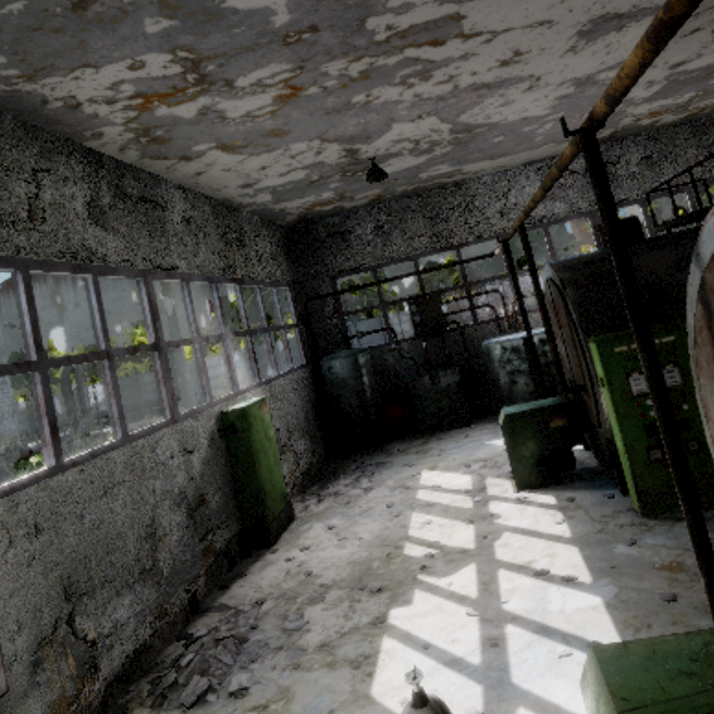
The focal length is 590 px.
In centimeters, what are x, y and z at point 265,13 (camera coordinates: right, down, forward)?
(-98, -368, 581)

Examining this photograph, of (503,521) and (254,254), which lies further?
(254,254)

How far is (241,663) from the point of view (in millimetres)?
7379

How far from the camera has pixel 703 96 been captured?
44.1ft

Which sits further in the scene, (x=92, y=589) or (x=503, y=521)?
(x=503, y=521)

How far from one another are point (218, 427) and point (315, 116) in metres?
5.72

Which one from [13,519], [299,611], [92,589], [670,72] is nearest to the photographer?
[13,519]

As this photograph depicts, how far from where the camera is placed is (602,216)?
4.06 meters

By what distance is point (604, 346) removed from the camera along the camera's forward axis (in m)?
8.26

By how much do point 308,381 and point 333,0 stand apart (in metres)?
12.1

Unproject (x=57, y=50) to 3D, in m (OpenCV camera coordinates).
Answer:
(-3.09, -3.18, 5.70)

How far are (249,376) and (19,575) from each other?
1880 inches

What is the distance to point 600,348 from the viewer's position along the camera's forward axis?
827 centimetres

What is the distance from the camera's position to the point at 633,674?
341 cm

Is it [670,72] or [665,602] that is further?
[670,72]

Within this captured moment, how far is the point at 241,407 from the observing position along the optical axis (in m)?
11.0

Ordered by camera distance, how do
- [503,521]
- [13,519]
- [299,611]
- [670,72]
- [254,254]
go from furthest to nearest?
1. [254,254]
2. [670,72]
3. [503,521]
4. [299,611]
5. [13,519]

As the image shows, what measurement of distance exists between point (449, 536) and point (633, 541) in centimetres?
271

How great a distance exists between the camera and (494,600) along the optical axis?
7.31 meters

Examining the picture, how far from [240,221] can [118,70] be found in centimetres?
773

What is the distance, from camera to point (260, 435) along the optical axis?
37.9 ft

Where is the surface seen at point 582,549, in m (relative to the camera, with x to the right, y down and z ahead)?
(2.90, 2.38, 8.00)

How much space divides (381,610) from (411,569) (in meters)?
1.03
